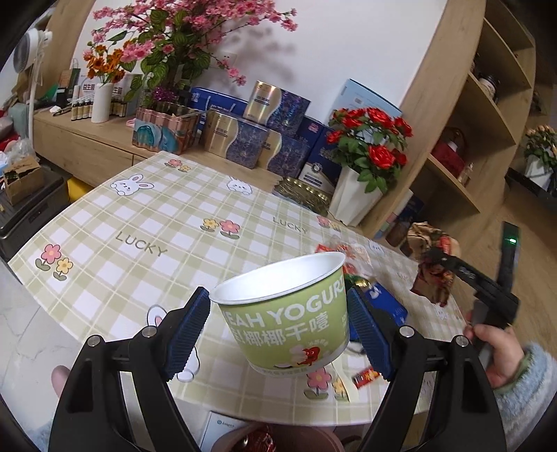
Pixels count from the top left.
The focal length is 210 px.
[request] Range to point <258, 76> (mm)?
[reply] That's 763mm.
[request] Given point <272, 397> and point <330, 283>, return the one farther from the camera.
[reply] I'd go with point <272, 397>.
[request] Between point <269, 132> and point <264, 338>, which is at greater depth?
[reply] Point <269, 132>, it's more distant.
[request] Please tell me the depth of point <228, 258> as seen from the camera. I need it in mm.
[reply] Approximately 358mm.
[request] From the camera, how far is point <263, 357> (mm)?
[reply] About 101mm.
